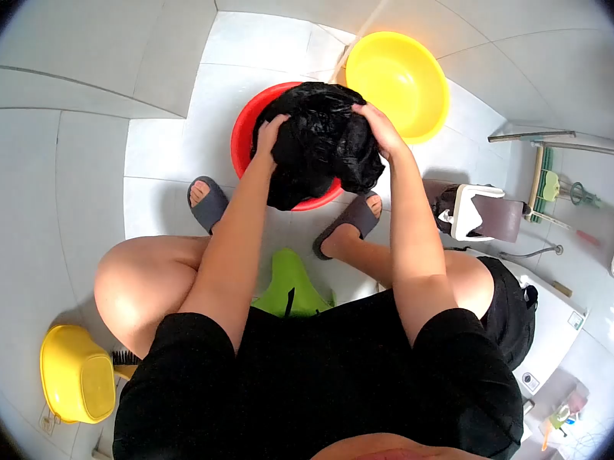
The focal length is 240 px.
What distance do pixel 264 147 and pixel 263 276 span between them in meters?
0.400

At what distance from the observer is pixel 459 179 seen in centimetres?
85.2

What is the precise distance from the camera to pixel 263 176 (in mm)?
436

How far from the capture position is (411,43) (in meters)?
0.507

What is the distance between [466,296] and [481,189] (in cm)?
42.6

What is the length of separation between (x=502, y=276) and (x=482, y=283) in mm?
344

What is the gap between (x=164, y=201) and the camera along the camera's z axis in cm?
67.4

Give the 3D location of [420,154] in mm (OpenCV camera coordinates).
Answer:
(440, -292, 814)

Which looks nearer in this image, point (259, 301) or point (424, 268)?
point (424, 268)

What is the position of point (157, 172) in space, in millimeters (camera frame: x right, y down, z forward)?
(-484, -185, 639)

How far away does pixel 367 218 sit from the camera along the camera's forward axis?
0.771m

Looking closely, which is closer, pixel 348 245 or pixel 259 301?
pixel 259 301

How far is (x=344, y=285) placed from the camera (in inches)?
37.43

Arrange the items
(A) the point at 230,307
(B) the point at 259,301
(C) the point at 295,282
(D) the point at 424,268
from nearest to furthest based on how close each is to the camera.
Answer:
(A) the point at 230,307, (D) the point at 424,268, (B) the point at 259,301, (C) the point at 295,282

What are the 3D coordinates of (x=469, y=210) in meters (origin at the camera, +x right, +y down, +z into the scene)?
(0.515, -0.059, 0.620)

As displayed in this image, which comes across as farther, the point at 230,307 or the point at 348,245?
the point at 348,245

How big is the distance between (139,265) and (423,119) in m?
0.876

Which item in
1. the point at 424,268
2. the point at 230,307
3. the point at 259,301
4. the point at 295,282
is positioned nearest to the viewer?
the point at 230,307

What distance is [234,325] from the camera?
299 mm

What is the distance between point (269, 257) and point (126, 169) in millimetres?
591

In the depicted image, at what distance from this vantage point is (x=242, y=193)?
402 millimetres

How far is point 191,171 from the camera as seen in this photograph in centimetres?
65.9

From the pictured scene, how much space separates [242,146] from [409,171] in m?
0.417
